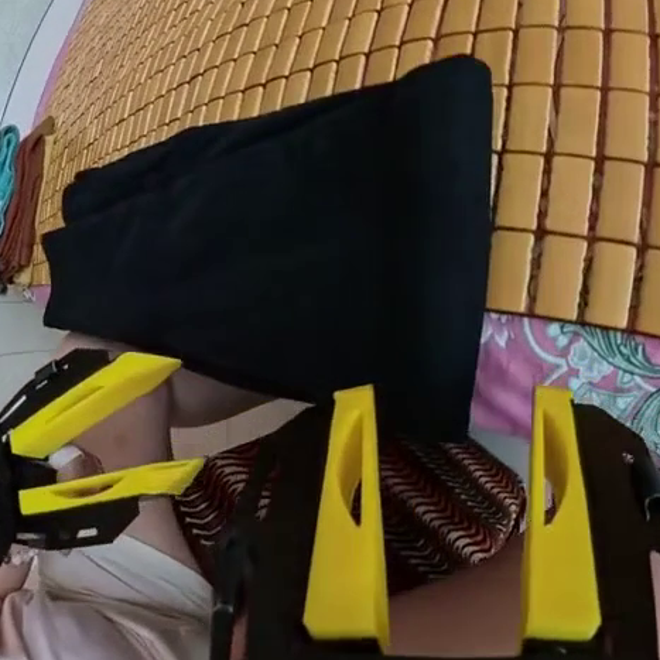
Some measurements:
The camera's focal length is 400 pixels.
**Find the depth of the spot at pixel (x=403, y=132). [centimetres]**
20.6 cm

**Find the depth of the spot at pixel (x=515, y=102). [centimetres]**
17.8 cm

**Find the depth of the spot at pixel (x=279, y=84). [centimetres]**
29.1 cm

**Find the depth of the spot at pixel (x=365, y=277). [centimetres]**
22.6 cm

**Find the depth of the spot at pixel (x=573, y=61). [centimetres]**
15.9 cm

**Find the depth of the spot at pixel (x=657, y=153). [centimetres]**
13.4 cm

